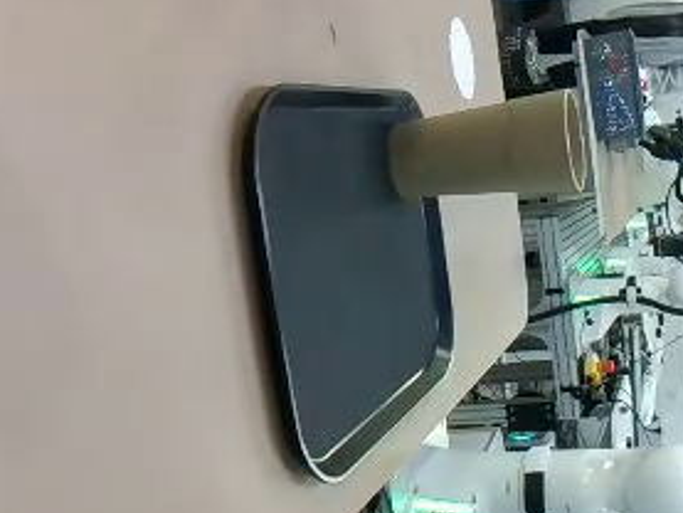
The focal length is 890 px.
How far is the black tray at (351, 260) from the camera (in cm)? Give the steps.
Physical size ≈ 25.7 cm
Edges: (327, 88), (374, 440)
Apparent size = √((374 − 327)² + (440 − 88)²) = 355 px
Distance from the camera = focal length × physical size ÷ apparent size = 890 × 25.7 ÷ 355 = 64.4 cm
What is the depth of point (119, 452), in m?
0.39
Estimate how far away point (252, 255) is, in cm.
52.4
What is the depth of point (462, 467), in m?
1.12
